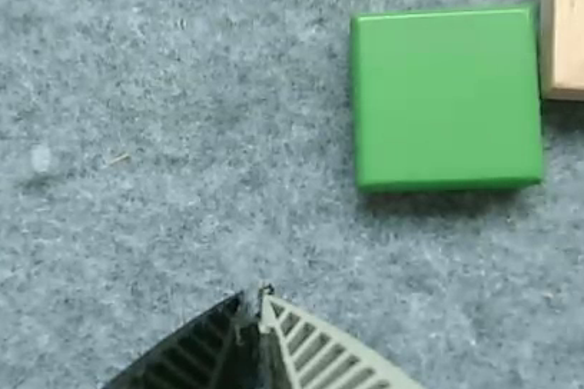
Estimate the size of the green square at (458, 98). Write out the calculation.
Actual span: about 3.6 cm
Edge pixels: (352, 104), (540, 95)
Apparent span = sqrt((540 - 352)^2 + (104 - 95)^2) = 188 px
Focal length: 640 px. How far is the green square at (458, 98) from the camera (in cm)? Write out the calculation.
Distance from the camera = focal length * actual span / apparent span = 640 * 3.6 / 188 = 12.3 cm
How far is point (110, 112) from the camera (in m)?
0.139
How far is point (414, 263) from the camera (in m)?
0.133
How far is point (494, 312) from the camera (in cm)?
13.1
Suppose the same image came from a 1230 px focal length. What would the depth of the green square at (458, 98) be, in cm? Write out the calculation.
Distance from the camera = focal length * actual span / apparent span = 1230 * 3.6 / 188 = 23.6 cm
